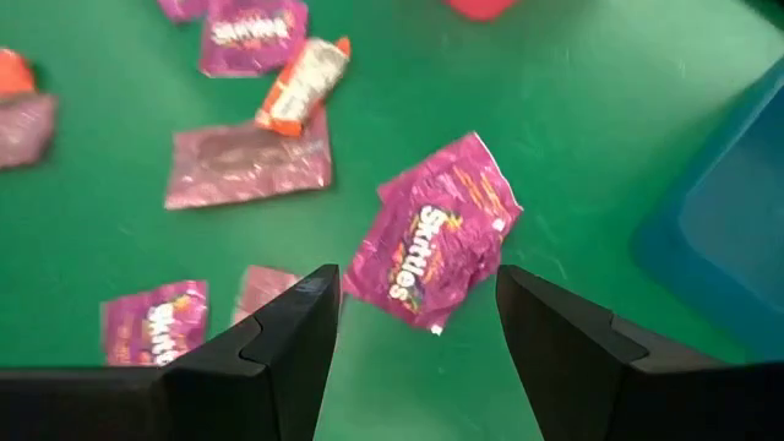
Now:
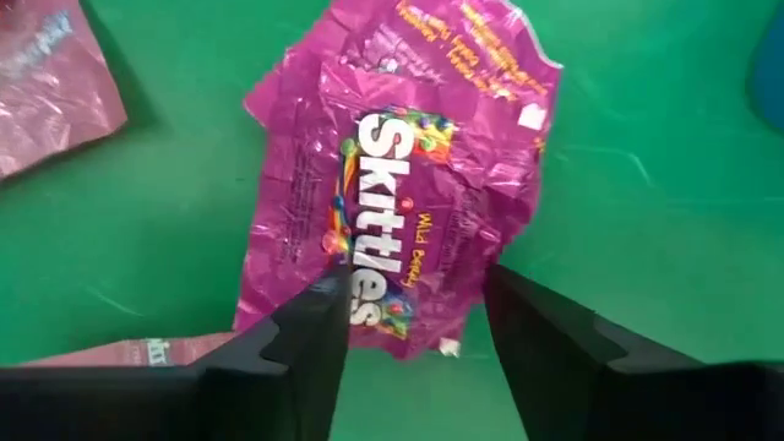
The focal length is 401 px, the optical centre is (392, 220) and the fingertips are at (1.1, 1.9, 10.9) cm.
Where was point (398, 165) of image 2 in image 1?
[434, 229]
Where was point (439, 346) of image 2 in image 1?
[431, 327]
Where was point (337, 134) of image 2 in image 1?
[412, 211]
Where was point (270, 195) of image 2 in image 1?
[377, 226]
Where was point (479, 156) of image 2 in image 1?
[470, 235]
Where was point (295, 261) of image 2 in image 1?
[377, 261]
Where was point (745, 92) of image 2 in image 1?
[627, 247]
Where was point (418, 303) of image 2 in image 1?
[427, 295]
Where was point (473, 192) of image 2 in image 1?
[463, 249]
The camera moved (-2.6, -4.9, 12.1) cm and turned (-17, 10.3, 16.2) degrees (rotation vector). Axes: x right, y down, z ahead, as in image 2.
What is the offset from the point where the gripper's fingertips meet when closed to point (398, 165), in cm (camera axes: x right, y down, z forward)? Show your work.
Match in image 1: (434, 229)
Lens distortion: small
Without the rotation = (434, 229) rotated by (17, -10.3, -16.2) degrees = (346, 106)
Disparity in y = 106 − 165 = -59 px
Pixels from centre = 106 − 220 = -114 px
Depth = (focal length × move down − pixels from centre × move ahead) / disparity = (401 × (-4.9) − (-114) × 12.1) / (-59) = (-1964.9 − (-1379.4)) / (-59) = -585.5 / (-59) = 9.9 cm
Right of the camera = (x − centre x) × depth / focal length = (398 − 392) × 9.9 / 401 = 0.1 cm
Down from the camera = (y − centre y) × depth / focal length = (165 − 220) × 9.9 / 401 = -1.4 cm
Offset = (right, down, depth) − fingertips = (0.1, -1.4, 9.9) − (1.1, 1.9, 10.9) = (-1.0, -3.3, -1.0) cm
Between the fingers? no
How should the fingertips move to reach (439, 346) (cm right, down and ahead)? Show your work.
Match in image 1: (431, 327)
Lens distortion: small
Without the rotation = (431, 327) rotated by (17, -10.3, -16.2) degrees = (370, 202)
Disparity in y = 202 − 346 = -144 px
Pixels from centre = 202 − 220 = -18 px
Depth = (focal length × move down − pixels from centre × move ahead) / disparity = (401 × (-4.9) − (-18) × 12.1) / (-144) = (-1964.9 − (-217.8)) / (-144) = -1747.1 / (-144) = 12.1 cm
Right of the camera = (x − centre x) × depth / focal length = (439 − 392) × 12.1 / 401 = 1.4 cm
Down from the camera = (y − centre y) × depth / focal length = (346 − 220) × 12.1 / 401 = 3.8 cm
Offset = (right, down, depth) − fingertips = (1.4, 3.8, 12.1) − (1.1, 1.9, 10.9) = (0.3, 1.9, 1.2) cm
Between the fingers? no
